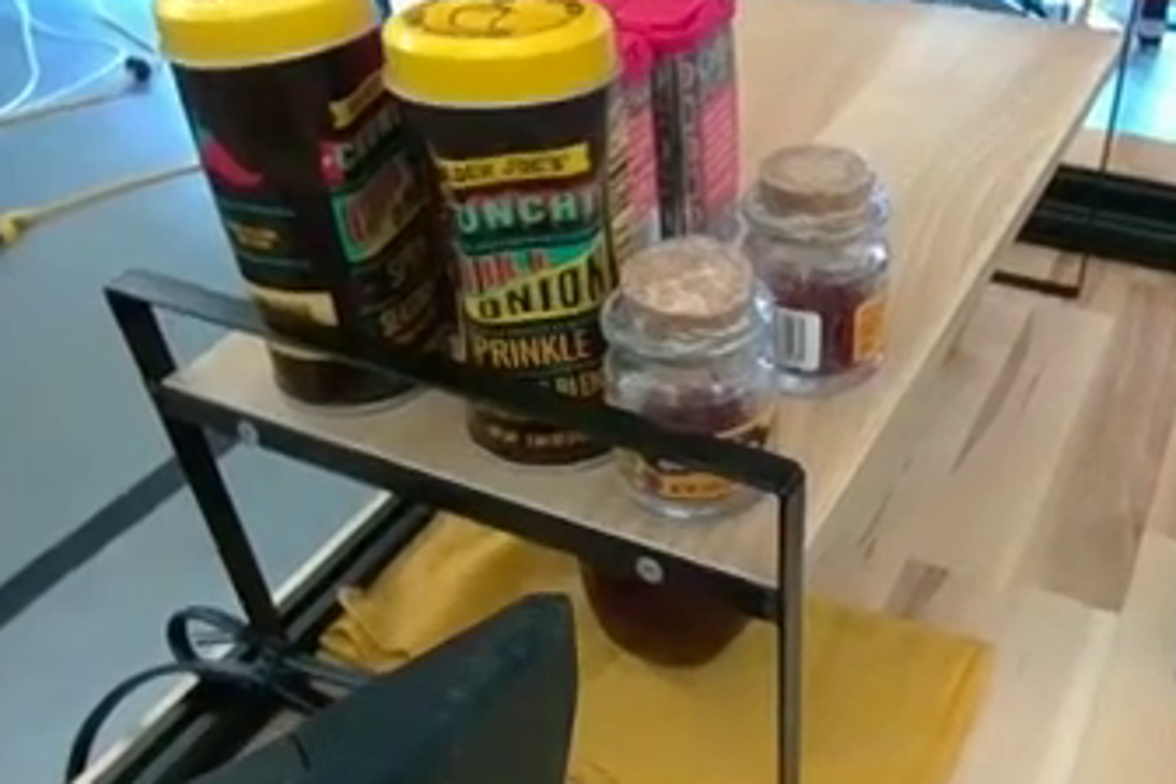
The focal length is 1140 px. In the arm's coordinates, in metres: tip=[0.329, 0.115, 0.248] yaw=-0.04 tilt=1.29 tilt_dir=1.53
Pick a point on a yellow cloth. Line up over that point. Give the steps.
Yellow cloth: pixel (670, 768)
Spot straight below the gripper: below the image
Offset right in the image ~ -0.043 m
Offset up in the image ~ 0.175 m
Image right, in the arm's axes = (cos(yaw), sin(yaw)) = (cos(-0.04), sin(-0.04)) = (0.999, -0.040)
Image up, in the arm's axes = (-sin(yaw), cos(yaw)) = (0.040, 0.999)
Move = offset right * image right + offset up * image up = -0.043 * (0.999, -0.040) + 0.175 * (0.040, 0.999) = (-0.036, 0.177) m
Goal = tip + move = (0.329, 0.115) + (-0.036, 0.177) = (0.293, 0.292) m
Distance to move = sqrt((-0.036)**2 + 0.177**2) = 0.181 m
Lined up before moving (within 0.02 m)? 0.181 >= 0.02, so no
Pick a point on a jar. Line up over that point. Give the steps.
Jar: pixel (820, 194)
Spot straight below the gripper: below the image
Offset right in the image ~ 0.006 m
Offset up in the image ~ 0.208 m
Image right, in the arm's axes = (cos(yaw), sin(yaw)) = (cos(-0.04), sin(-0.04)) = (0.999, -0.040)
Image up, in the arm's axes = (-sin(yaw), cos(yaw)) = (0.040, 0.999)
Move = offset right * image right + offset up * image up = 0.006 * (0.999, -0.040) + 0.208 * (0.040, 0.999) = (0.014, 0.208) m
Goal = tip + move = (0.329, 0.115) + (0.014, 0.208) = (0.343, 0.323) m
Distance to move = sqrt(0.014**2 + 0.208**2) = 0.208 m
Lined up before moving (within 0.02 m)? 0.208 >= 0.02, so no
